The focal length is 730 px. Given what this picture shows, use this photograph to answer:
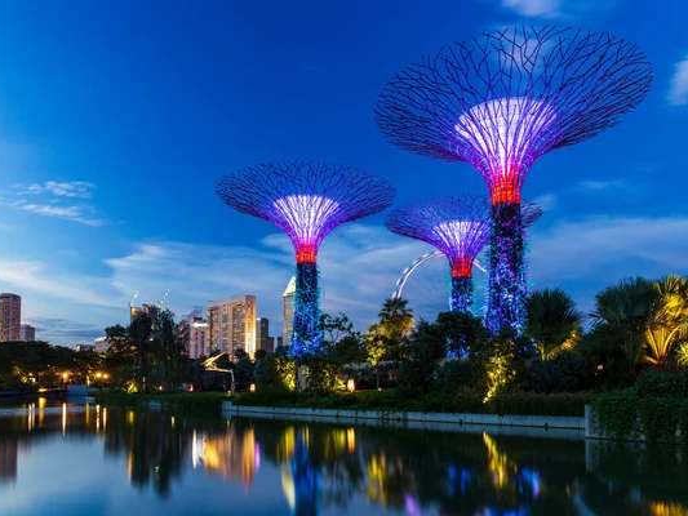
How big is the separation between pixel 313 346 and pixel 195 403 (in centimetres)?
814

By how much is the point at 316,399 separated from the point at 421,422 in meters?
8.46

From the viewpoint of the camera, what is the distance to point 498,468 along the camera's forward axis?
1250 cm

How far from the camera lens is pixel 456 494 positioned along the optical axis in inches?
388

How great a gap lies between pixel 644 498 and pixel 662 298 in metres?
15.7

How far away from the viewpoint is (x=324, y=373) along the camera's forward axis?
37576 millimetres

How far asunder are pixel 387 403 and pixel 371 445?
1205 centimetres

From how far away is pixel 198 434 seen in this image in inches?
907

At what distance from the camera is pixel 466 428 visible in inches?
910

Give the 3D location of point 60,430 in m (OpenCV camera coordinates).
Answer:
(-9.93, 6.03, 25.66)

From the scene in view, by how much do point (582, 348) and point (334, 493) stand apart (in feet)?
54.7

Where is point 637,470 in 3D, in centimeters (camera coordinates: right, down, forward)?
(485, 351, 1203)

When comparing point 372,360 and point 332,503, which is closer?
point 332,503

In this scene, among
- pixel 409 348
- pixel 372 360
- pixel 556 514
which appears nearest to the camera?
pixel 556 514

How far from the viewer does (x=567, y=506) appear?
349 inches

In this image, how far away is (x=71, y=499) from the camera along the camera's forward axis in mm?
10106

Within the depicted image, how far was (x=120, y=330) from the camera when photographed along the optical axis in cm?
7797

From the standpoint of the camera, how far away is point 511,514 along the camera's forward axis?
8.45 m

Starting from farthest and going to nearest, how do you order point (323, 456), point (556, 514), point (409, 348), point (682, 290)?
point (409, 348) → point (682, 290) → point (323, 456) → point (556, 514)

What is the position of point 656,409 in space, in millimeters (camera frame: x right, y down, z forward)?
(7110, 3453, 16544)

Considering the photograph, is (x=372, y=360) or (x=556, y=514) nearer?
(x=556, y=514)

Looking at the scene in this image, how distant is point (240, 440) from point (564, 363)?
11455mm
